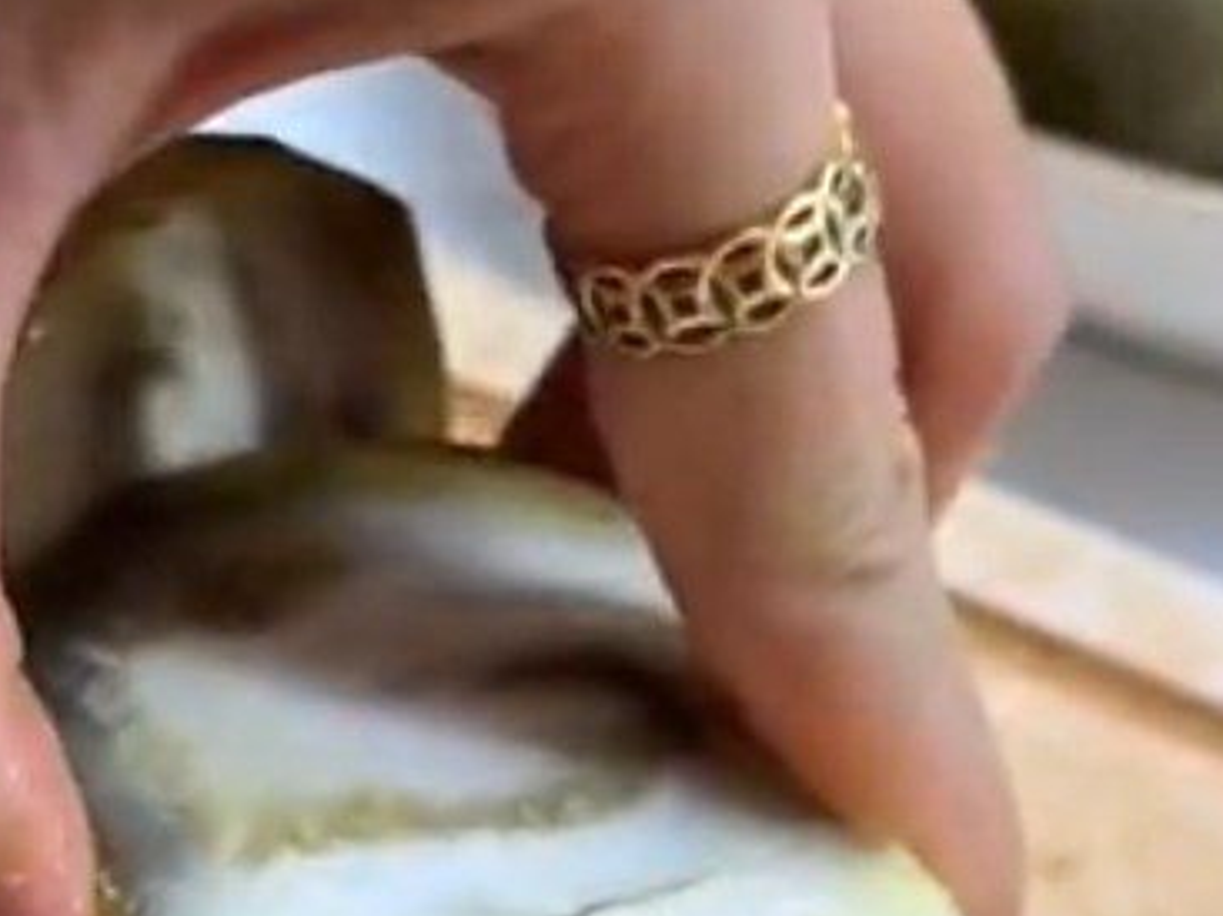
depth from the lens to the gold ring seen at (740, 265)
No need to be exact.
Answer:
16 inches
